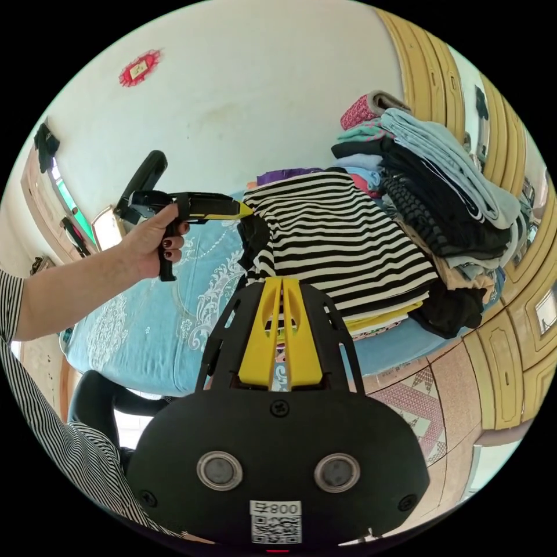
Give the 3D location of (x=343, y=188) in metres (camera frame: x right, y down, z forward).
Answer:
(0.175, -0.263, 0.391)

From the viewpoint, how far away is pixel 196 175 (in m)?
0.865

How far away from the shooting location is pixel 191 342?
0.452 metres

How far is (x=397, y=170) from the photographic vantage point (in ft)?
1.539

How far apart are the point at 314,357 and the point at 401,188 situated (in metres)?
0.753

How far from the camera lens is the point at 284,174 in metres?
0.853

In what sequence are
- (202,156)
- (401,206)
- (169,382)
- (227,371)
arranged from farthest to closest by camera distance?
(202,156), (401,206), (169,382), (227,371)

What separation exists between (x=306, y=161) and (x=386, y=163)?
0.576m

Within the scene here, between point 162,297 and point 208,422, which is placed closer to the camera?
point 208,422

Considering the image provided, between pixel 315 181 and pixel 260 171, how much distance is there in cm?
77.5

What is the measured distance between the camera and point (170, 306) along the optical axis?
56.3 cm

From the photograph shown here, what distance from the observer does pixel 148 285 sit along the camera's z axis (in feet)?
2.231

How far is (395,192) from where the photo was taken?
1.697 feet

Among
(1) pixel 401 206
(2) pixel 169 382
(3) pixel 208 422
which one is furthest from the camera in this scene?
(1) pixel 401 206

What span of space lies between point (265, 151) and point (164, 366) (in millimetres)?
1215

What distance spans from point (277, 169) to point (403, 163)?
78.6 centimetres

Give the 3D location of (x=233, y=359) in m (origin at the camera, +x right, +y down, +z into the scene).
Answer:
(-0.021, 0.033, 0.066)

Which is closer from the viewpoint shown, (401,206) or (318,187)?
(318,187)

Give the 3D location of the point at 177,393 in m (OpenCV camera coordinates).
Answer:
(-0.318, 0.339, 0.377)

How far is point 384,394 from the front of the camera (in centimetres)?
75.5

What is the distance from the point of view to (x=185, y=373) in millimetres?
390

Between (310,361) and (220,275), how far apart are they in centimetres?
58.9

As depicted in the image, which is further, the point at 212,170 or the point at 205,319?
the point at 212,170
